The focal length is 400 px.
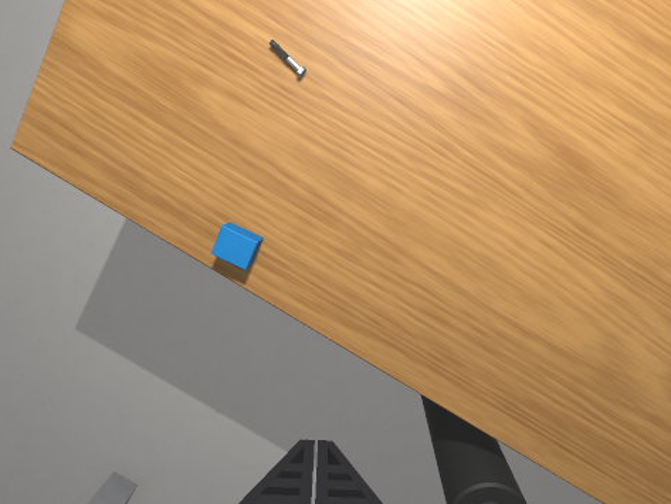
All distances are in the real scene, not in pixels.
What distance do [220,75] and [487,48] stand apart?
0.255 meters

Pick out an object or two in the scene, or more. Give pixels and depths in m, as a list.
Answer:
- block [237,246]: 0.400 m
- bolt [288,58]: 0.378 m

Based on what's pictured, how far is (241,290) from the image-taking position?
138.1cm

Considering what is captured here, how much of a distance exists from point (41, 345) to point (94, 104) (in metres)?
1.473

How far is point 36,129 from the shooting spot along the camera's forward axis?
418mm

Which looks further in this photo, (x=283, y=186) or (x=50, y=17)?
(x=50, y=17)

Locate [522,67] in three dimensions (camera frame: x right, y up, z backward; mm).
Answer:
(174, 171, -371)

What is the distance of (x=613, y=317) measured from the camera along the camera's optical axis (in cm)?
41.3

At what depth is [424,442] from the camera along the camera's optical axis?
1.452 metres

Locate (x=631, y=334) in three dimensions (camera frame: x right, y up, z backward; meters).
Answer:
(0.312, -0.087, -0.416)

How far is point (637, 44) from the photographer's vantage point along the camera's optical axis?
360mm

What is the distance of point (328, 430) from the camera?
1.473 metres

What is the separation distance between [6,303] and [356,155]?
5.445 ft

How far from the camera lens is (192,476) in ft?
5.134

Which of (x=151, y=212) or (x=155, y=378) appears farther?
(x=155, y=378)

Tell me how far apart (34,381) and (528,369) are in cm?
179.8

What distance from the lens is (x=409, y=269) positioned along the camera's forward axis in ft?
1.375
